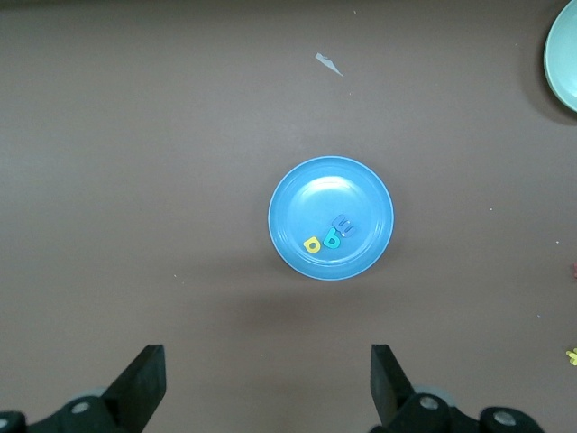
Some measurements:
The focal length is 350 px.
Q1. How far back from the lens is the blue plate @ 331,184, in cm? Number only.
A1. 56.6

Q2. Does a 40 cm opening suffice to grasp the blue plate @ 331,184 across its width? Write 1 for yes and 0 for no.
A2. 1

